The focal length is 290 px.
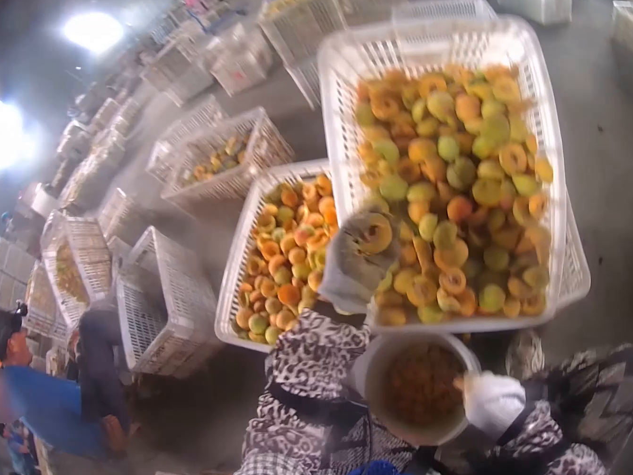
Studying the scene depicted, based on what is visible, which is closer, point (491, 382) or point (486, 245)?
point (491, 382)

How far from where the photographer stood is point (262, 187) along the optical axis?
90.0 centimetres

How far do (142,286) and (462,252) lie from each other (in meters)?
1.379

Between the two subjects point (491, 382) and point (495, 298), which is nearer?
point (491, 382)

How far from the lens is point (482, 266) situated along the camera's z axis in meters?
0.433

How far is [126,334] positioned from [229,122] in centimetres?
110.0

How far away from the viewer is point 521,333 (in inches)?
22.83

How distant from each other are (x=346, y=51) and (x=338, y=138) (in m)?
0.170

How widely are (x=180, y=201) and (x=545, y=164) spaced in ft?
4.205

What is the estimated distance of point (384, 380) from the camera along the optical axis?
71.2cm

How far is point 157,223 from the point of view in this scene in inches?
66.91

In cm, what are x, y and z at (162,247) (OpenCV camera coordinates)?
(-63.1, 3.8, 106.7)

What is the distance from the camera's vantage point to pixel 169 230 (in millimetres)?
1772

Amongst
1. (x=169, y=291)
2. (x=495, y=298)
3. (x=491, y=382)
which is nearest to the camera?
(x=491, y=382)

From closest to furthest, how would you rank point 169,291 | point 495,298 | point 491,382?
point 491,382 < point 495,298 < point 169,291

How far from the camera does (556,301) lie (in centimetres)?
34.7

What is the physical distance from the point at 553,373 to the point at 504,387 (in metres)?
0.159

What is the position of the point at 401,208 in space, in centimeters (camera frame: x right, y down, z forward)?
(14.9, -5.3, 49.5)

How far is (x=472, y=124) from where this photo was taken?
42.4 centimetres

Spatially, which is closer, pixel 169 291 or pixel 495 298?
pixel 495 298

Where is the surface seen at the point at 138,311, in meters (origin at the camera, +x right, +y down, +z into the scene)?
(-0.808, 0.316, 1.096)

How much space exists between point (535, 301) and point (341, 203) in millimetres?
365

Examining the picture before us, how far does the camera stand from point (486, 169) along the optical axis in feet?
1.326
